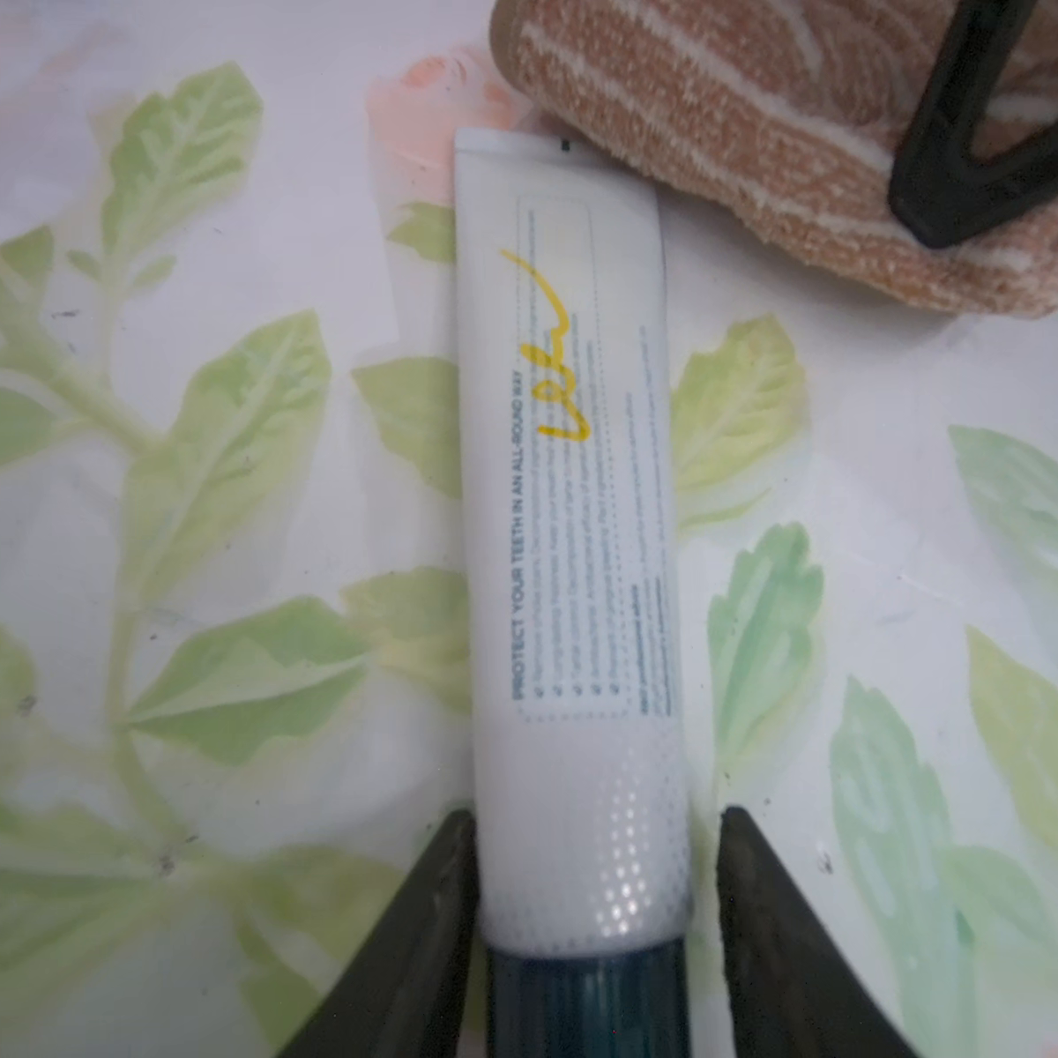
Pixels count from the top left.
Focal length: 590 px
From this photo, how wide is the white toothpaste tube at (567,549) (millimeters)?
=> 35 mm.
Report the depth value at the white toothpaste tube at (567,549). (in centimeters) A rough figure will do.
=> 10 cm.
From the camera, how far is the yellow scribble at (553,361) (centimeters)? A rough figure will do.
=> 11 cm.
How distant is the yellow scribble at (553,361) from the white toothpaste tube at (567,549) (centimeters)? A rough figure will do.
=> 4 cm.
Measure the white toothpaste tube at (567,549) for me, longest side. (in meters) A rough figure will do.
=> 0.14 m.
